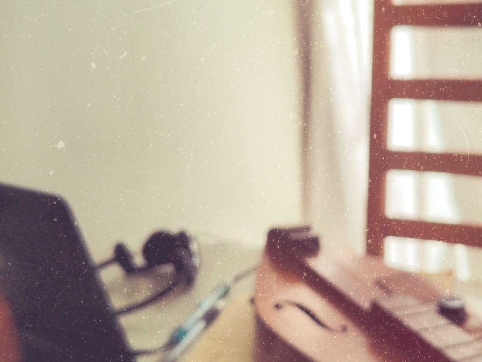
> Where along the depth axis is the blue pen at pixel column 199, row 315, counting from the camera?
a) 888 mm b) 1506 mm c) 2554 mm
a
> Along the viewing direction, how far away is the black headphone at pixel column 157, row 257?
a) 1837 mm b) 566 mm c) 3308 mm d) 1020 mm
d
